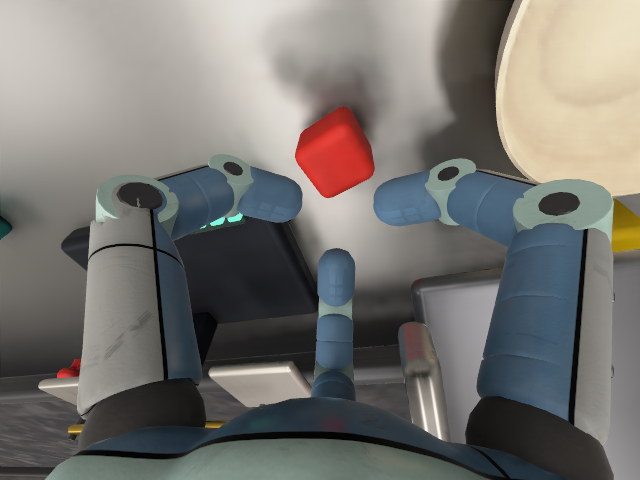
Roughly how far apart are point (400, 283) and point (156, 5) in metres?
0.25

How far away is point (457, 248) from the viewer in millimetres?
232

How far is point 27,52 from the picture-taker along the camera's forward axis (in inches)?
6.14

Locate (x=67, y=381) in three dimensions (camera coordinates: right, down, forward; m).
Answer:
(-0.195, 0.109, 0.223)

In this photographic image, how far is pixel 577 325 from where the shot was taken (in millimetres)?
49

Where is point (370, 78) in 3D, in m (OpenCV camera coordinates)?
(0.027, -0.086, 0.154)

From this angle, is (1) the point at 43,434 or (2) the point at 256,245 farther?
(1) the point at 43,434

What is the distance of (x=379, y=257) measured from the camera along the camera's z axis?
0.24 metres

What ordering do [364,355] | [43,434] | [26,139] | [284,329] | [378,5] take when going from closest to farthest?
1. [378,5]
2. [26,139]
3. [364,355]
4. [284,329]
5. [43,434]

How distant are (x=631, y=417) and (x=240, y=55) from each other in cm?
24.3

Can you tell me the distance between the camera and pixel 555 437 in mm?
41

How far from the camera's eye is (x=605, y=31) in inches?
5.12

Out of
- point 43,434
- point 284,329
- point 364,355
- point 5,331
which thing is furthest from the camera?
point 43,434

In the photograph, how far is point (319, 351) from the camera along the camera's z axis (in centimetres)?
13.5

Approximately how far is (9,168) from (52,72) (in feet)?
0.31

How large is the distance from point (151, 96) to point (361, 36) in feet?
0.40

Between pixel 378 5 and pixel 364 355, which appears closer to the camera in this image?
pixel 378 5

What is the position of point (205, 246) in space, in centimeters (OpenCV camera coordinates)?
(-8.4, 0.5, 21.1)

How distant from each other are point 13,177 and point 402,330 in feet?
0.94

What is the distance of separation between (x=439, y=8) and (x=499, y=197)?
0.11m

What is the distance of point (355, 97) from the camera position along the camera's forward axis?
0.529 feet

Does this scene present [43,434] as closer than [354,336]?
No

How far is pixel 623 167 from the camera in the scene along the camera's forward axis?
0.15 metres
